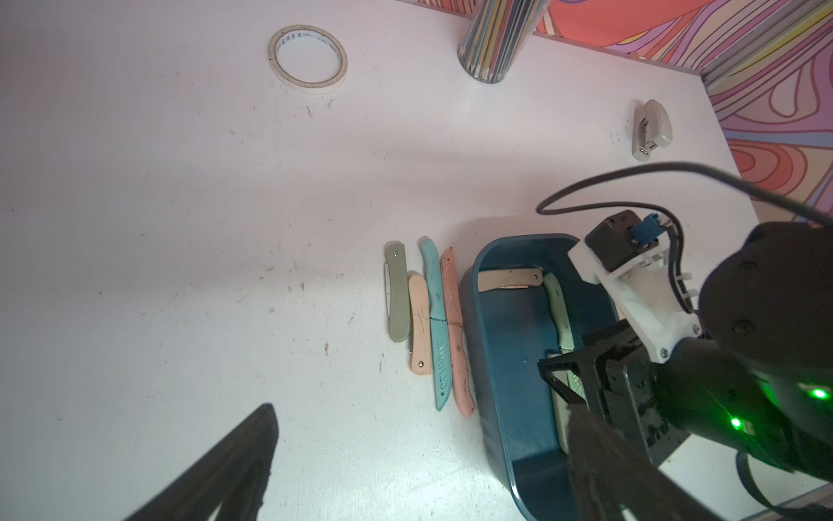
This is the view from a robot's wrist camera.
The tape roll is roughly 3.6in across.
The distance from the camera to the tape roll comes out to 14.2in.
